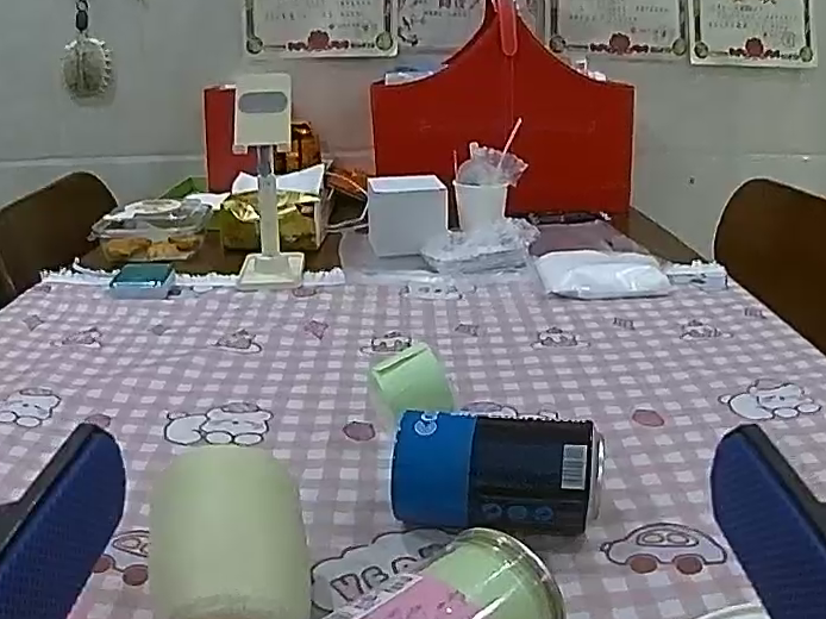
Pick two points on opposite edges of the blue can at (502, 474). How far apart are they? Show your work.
Real size ≈ 11.1 cm
Endpoints: (391, 466), (599, 481)
Size in the image = sqrt((599 - 391)^2 + (481 - 466)^2) = 209 px
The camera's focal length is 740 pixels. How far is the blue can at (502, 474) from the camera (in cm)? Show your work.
Distance from the camera = focal length * real size / size in the image = 740 * 11.1 / 209 = 39.3 cm
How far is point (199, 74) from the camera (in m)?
1.295
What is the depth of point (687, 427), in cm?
49.6
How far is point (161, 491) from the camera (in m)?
0.326
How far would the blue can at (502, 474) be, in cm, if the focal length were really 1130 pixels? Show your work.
Distance from the camera = focal length * real size / size in the image = 1130 * 11.1 / 209 = 60.0 cm
